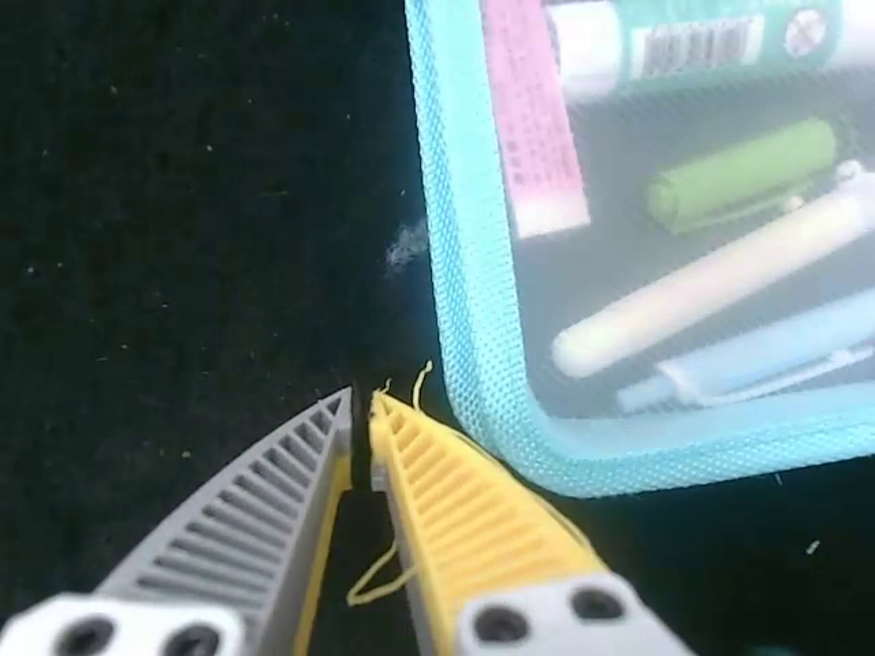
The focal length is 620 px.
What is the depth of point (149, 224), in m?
0.14
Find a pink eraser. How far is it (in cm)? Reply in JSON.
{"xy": [532, 112], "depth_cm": 13.9}
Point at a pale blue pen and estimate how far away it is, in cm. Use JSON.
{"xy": [766, 358], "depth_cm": 14.1}
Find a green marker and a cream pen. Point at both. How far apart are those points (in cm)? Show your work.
Green marker: at (741, 172), depth: about 14.4 cm
Cream pen: at (711, 280), depth: about 14.2 cm
Offset in the image plane: about 2.6 cm
Depth offset = 14.4 - 14.2 = 0.2 cm
Straight-line distance = sqrt(offset in the image plane^2 + depth offset^2) = sqrt(2.6^2 + 0.2^2) = 2.6 cm
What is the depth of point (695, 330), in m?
0.14
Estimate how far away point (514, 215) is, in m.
0.14
